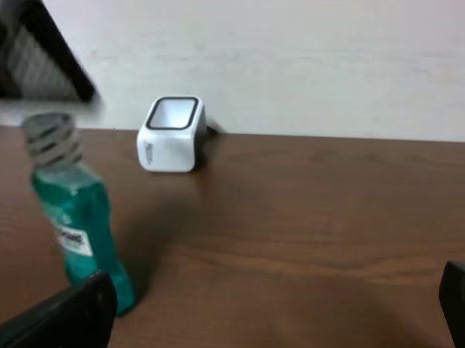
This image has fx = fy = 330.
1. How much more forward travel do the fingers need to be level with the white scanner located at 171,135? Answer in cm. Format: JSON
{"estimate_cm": 38.2}
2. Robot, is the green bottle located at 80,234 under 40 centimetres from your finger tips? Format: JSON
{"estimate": true}
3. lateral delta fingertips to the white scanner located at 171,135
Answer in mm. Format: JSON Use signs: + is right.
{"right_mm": -148}
